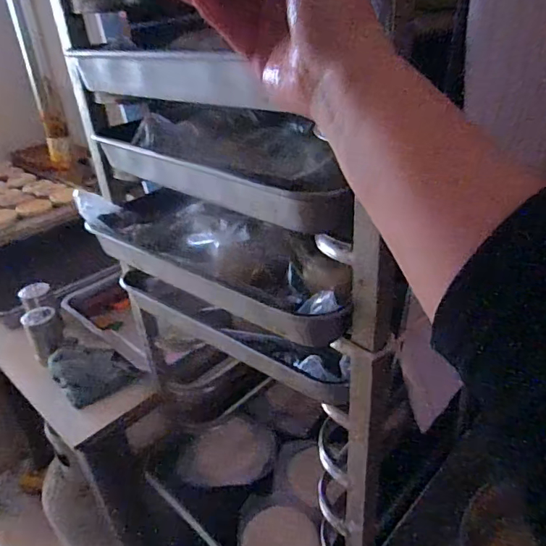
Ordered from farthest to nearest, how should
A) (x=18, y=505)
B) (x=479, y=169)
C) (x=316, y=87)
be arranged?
1. (x=18, y=505)
2. (x=316, y=87)
3. (x=479, y=169)

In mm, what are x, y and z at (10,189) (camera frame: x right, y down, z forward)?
(-1022, -326, 1832)

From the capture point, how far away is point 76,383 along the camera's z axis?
2.999ft

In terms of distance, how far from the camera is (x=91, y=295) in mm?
1157

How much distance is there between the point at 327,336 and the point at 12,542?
1751mm

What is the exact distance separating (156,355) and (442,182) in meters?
0.757

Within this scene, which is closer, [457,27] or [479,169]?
[479,169]

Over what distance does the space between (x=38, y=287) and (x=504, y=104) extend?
103.1cm

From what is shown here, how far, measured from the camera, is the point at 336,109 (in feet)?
0.788

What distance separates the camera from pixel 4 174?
202.1 centimetres

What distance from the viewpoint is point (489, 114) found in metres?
0.311

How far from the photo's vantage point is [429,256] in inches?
8.59

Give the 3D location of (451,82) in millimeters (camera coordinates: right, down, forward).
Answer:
(121, -129, 318)

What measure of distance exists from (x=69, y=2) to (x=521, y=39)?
50.3 cm

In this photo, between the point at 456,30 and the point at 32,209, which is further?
the point at 32,209

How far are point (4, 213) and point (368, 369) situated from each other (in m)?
1.518

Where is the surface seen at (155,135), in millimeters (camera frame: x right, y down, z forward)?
(-140, -164, 560)

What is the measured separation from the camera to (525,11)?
11.06 inches

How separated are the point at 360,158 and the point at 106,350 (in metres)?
0.857

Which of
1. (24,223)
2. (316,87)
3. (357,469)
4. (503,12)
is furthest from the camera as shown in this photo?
(24,223)

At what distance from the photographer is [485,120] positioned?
31.4 centimetres

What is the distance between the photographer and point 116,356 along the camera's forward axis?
38.02 inches

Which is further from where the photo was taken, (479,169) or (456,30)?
(456,30)
